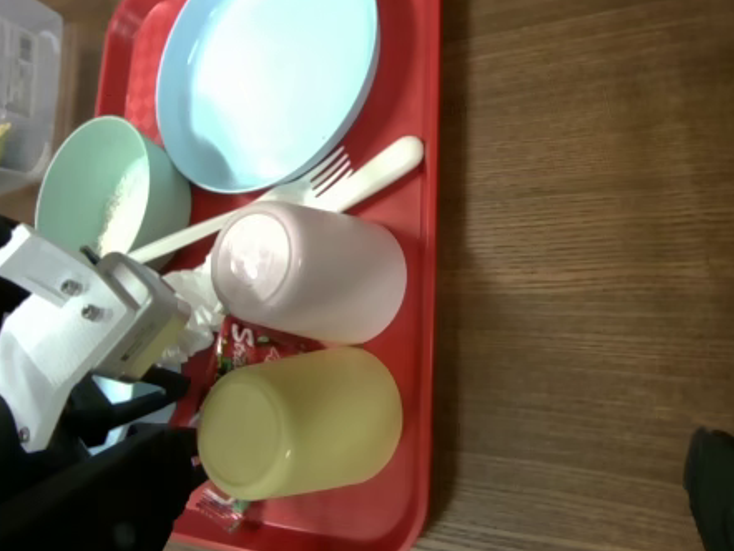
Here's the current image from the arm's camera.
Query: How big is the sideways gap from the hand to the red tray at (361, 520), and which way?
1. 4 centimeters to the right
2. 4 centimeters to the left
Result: 2
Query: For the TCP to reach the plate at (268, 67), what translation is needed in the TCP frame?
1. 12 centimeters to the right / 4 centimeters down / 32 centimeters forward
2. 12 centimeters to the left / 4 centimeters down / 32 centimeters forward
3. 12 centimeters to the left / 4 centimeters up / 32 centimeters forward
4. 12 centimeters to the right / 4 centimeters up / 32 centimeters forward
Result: 3
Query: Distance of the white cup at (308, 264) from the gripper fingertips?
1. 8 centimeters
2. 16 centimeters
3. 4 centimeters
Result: 2
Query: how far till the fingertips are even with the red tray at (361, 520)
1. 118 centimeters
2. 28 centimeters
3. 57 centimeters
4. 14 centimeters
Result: 4
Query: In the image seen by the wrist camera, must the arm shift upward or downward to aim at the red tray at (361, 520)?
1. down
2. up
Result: 1
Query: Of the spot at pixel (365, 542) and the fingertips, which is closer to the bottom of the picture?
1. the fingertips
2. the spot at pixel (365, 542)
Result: 2
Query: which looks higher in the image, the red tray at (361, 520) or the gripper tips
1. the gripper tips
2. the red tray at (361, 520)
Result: 1
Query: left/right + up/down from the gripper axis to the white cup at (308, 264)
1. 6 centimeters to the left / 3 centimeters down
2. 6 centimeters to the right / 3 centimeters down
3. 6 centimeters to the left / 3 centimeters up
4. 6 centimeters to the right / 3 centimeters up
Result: 1
